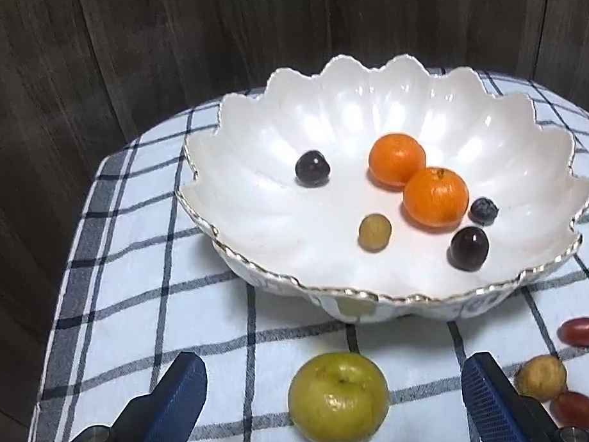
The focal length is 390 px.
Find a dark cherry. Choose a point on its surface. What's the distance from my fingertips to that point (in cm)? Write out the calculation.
Where the fingertips would meet: at (333, 356), depth ≈ 13.1 cm
Dark cherry: at (468, 249), depth ≈ 23.9 cm
Forward = object depth − fingertip depth = 23.9 − 13.1 = 10.8 cm
Right of the fingertips ≈ 8.5 cm
Down from the fingertips ≈ -3.8 cm
Straight-line distance = √(forward² + right² + down²) = √(10.8² + 8.5² + (-3.8)²) = 14.3 cm
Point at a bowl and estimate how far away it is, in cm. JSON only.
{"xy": [286, 237], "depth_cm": 27.5}
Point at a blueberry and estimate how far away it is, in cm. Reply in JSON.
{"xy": [482, 212], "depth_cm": 27.2}
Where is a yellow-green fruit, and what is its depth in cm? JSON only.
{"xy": [340, 391], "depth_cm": 16.5}
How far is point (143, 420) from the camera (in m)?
0.078
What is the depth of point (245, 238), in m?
0.259
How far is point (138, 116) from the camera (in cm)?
44.7
